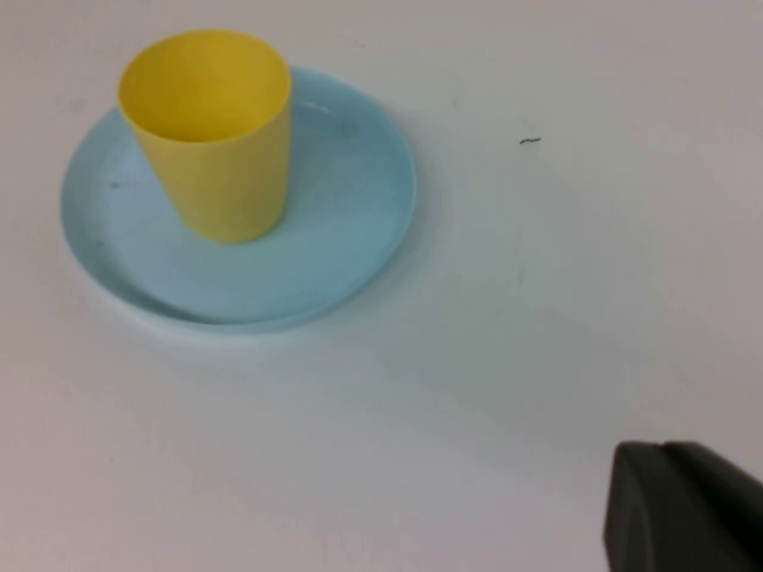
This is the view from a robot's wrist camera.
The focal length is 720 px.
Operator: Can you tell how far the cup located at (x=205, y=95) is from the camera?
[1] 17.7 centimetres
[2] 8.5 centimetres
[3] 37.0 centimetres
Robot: [3] 37.0 centimetres
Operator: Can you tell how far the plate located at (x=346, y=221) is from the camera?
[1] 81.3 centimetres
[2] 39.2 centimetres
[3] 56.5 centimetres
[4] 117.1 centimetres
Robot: [2] 39.2 centimetres
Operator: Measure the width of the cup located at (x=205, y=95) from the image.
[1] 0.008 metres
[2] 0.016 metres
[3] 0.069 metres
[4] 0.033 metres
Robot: [3] 0.069 metres
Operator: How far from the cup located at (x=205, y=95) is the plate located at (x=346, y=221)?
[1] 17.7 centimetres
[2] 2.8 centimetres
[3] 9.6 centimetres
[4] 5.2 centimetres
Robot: [3] 9.6 centimetres
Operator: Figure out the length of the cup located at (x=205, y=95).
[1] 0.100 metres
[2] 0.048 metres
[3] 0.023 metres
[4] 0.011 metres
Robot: [1] 0.100 metres
